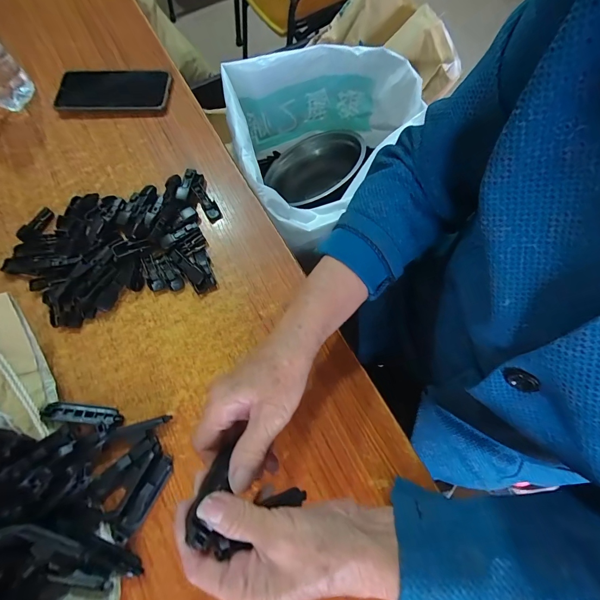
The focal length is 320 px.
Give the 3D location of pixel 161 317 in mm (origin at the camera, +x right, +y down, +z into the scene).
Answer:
(-160, 20, 374)

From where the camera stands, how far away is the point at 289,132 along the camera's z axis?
0.64 m

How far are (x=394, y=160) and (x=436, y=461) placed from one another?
353 mm

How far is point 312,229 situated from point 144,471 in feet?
1.11

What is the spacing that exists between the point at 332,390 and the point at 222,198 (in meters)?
0.28

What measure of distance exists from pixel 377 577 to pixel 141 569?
0.718 feet

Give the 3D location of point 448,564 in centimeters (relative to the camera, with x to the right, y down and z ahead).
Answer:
(9.4, 16.7, 20.5)

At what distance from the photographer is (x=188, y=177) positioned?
0.42 m

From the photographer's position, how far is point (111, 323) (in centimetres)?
37.4

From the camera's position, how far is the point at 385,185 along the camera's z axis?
0.986 feet

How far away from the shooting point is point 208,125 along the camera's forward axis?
0.46m

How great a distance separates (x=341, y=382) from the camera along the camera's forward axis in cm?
34.2

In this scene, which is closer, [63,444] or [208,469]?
[208,469]

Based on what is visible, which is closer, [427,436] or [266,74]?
[427,436]

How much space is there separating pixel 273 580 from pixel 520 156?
291 mm

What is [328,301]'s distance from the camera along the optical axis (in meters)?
0.28

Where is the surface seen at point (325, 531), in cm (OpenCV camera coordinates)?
(1.7, 14.9, 20.9)

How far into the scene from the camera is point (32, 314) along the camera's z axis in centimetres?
38.2

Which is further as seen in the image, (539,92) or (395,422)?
(395,422)

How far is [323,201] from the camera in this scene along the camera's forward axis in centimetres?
53.9

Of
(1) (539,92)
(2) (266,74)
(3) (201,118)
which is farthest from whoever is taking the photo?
(2) (266,74)

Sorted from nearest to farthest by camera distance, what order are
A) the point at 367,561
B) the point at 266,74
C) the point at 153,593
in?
the point at 367,561 → the point at 153,593 → the point at 266,74

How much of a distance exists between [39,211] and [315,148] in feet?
1.59
